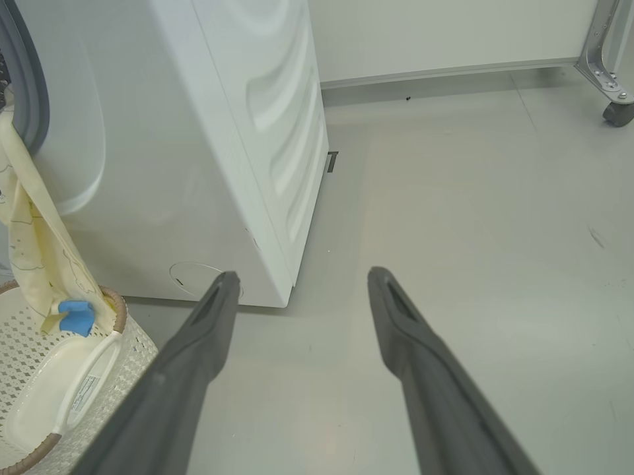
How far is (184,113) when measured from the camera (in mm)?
257

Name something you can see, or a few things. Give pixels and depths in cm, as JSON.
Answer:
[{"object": "metal leg", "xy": [606, 83], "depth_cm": 70.5}, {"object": "white panel", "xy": [443, 33], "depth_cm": 76.3}, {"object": "black caster", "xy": [621, 114], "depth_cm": 67.7}]

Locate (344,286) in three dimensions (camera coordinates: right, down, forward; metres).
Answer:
(0.046, 0.081, 0.539)

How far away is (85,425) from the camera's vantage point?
1.104ft

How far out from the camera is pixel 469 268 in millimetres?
529

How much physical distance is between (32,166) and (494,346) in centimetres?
61.5

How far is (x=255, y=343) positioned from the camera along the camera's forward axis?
495 mm

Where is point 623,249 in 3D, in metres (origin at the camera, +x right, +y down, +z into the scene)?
(0.484, 0.019, 0.511)

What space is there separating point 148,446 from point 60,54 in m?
0.325

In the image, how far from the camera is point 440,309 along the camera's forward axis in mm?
489

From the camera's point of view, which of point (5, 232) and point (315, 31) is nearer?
point (5, 232)

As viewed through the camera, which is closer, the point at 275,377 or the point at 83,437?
the point at 83,437

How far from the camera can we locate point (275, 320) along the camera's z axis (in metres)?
0.515

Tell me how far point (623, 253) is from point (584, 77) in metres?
0.594

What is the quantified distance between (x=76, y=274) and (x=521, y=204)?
0.729 m

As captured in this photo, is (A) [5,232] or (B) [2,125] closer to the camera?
(B) [2,125]

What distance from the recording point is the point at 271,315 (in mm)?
521

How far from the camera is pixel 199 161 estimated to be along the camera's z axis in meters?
0.295
